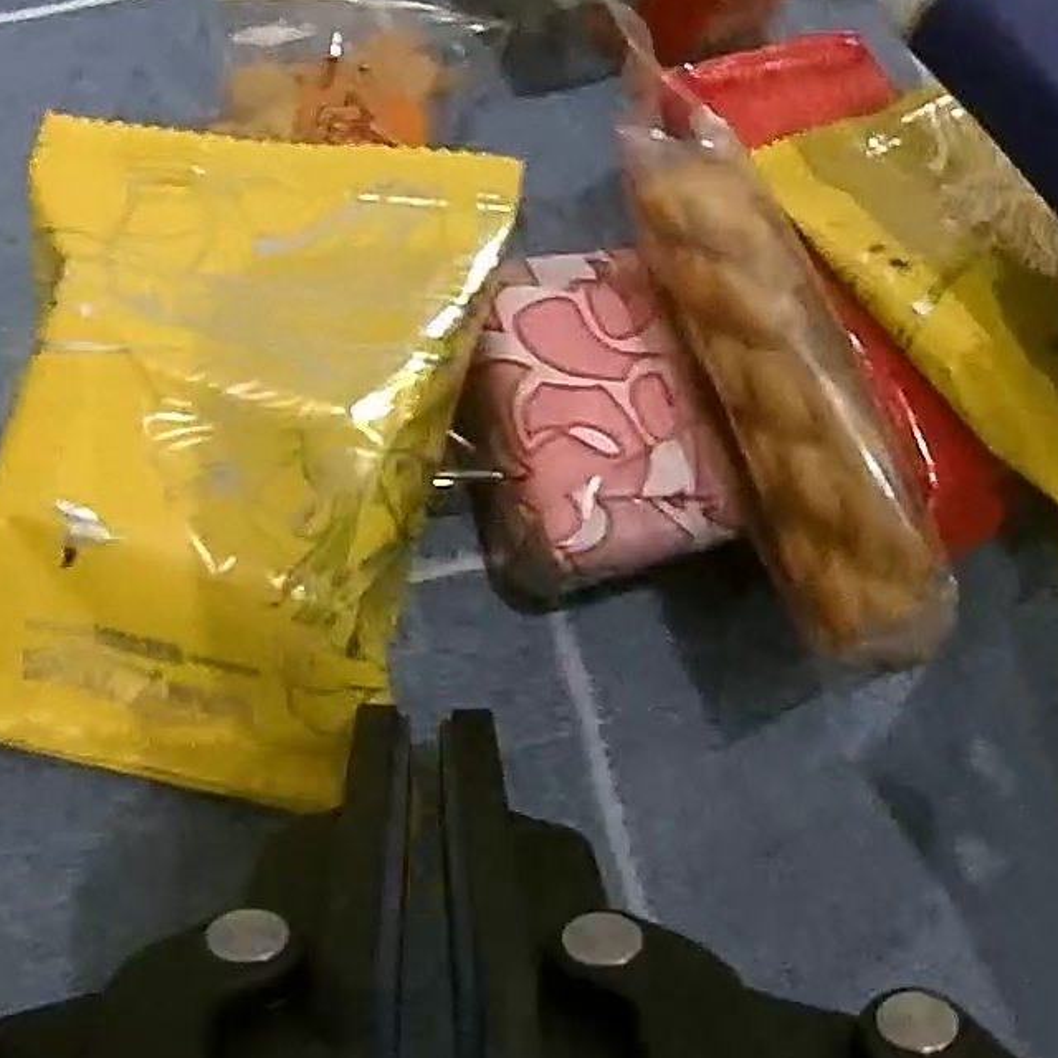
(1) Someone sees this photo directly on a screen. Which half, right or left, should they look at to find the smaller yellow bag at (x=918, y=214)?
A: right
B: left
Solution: A
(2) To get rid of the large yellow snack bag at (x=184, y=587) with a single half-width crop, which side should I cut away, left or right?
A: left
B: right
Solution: A
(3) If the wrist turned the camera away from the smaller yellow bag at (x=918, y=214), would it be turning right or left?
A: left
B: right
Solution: A
